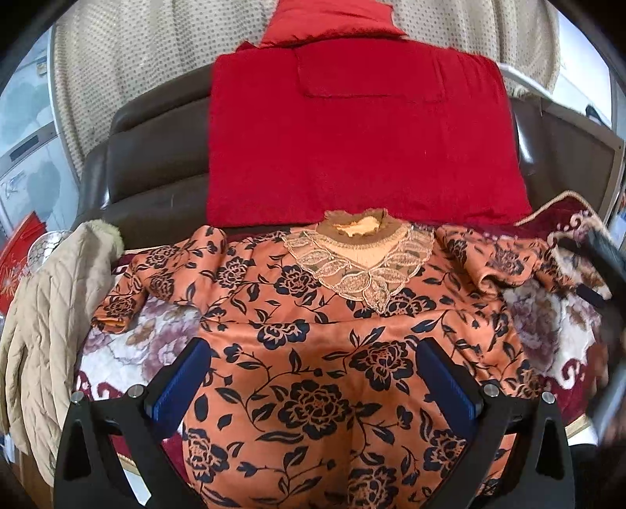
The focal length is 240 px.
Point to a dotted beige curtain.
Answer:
[137,58]

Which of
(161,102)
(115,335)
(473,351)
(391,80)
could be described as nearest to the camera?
(473,351)

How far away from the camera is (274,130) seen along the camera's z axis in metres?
0.49

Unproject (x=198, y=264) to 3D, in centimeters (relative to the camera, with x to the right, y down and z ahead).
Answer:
(-17.2, -0.8, 33.5)

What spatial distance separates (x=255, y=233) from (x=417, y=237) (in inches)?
13.35

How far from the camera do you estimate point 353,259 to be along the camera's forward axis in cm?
37.9

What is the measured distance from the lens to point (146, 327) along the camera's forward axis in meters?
0.33

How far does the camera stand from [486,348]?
0.23m

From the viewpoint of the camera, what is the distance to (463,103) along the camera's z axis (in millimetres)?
425

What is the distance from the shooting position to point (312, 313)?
32.3 centimetres

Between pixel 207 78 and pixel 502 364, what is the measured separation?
869mm

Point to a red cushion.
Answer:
(333, 15)

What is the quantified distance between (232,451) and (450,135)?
2.365 ft

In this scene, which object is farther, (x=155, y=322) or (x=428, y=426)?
(x=155, y=322)

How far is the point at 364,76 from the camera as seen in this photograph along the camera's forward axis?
17.24 inches

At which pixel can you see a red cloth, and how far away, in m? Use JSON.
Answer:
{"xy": [360, 129], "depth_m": 0.477}

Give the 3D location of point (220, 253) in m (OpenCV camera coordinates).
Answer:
(-0.155, -0.028, 0.386)

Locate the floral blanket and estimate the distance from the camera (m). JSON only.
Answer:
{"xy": [156, 340], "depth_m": 0.306}

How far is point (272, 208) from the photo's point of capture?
1.689 ft

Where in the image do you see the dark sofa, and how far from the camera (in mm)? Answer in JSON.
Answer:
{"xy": [156, 156], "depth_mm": 528}

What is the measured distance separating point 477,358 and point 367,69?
2.094ft

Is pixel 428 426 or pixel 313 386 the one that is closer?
pixel 428 426

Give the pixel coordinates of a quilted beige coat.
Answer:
[51, 325]
